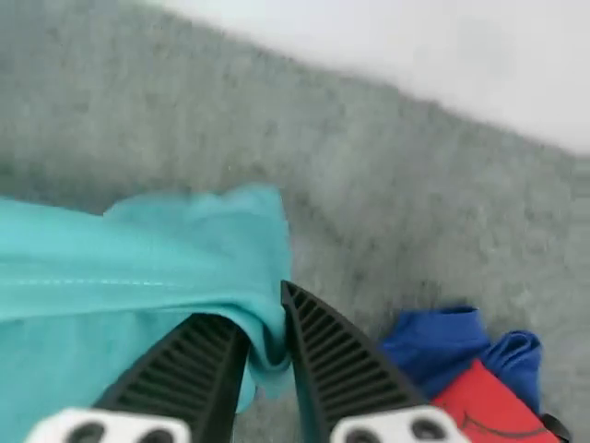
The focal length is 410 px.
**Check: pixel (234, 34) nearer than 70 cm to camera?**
yes

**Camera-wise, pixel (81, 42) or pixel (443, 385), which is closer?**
pixel (443, 385)

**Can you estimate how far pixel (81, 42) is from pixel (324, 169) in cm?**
18.4

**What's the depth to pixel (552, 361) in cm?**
30.0

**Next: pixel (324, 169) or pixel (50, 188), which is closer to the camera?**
pixel (50, 188)

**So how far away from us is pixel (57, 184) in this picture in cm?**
25.2

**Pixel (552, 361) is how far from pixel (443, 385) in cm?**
12.2

